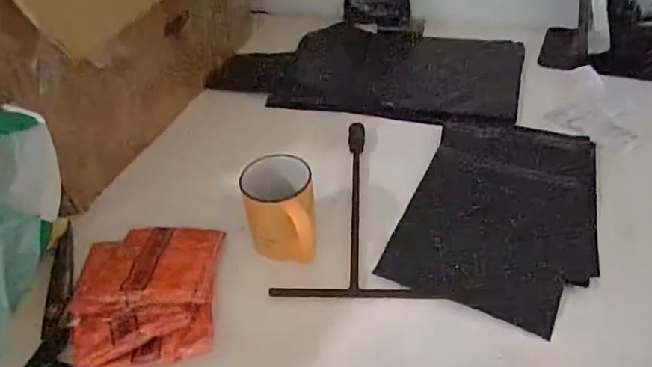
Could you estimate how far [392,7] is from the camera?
3.410 feet

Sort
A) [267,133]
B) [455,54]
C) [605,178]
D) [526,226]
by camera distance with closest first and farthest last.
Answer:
[526,226] → [605,178] → [267,133] → [455,54]

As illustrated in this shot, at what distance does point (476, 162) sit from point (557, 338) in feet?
0.836

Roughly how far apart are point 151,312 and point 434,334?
0.284 metres

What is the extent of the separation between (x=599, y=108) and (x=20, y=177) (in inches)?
29.81

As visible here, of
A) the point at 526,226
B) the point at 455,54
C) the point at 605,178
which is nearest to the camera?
the point at 526,226

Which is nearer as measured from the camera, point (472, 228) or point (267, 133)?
point (472, 228)

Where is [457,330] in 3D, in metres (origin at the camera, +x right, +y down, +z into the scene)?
(0.131, 0.147, 0.533)

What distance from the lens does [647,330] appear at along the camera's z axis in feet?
1.666

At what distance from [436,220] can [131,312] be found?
349mm

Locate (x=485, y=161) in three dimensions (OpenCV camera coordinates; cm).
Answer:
(21.0, -2.9, 69.7)

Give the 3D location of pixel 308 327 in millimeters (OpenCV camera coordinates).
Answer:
(-18, 148, 548)

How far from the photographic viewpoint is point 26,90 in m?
0.579

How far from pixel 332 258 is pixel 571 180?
1.023 feet

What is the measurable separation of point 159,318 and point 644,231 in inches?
20.92

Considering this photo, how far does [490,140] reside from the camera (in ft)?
2.415

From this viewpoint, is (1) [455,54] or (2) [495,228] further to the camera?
(1) [455,54]

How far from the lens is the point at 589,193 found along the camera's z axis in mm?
640

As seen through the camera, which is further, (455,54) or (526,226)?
(455,54)

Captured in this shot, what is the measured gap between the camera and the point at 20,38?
556 mm

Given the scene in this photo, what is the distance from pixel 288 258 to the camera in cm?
57.4

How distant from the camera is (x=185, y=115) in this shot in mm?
861

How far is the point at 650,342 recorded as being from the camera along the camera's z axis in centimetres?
49.7
